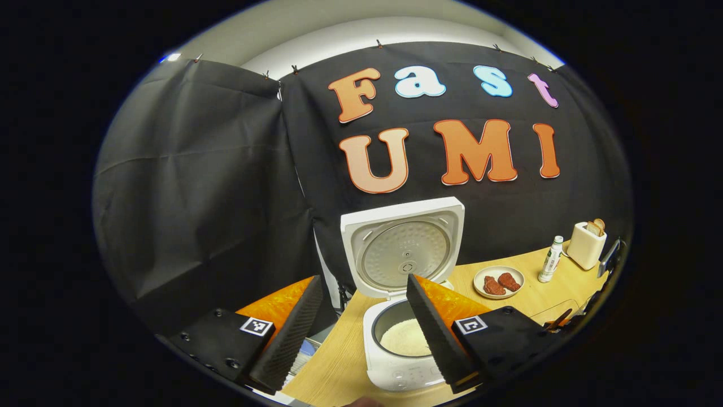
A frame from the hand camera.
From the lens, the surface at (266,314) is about 7.5 cm away.
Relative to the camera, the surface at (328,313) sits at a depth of 111.1 cm.
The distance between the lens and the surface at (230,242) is 51.2 cm.
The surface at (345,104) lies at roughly 79.5 cm from the camera.
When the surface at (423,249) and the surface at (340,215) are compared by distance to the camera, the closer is the surface at (423,249).
